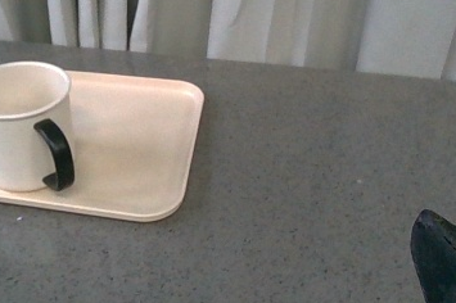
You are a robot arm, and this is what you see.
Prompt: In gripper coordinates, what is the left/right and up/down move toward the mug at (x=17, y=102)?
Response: 5.5 inches left, then 6.4 inches down.

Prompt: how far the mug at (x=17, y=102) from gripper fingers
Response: About 15.7 inches.

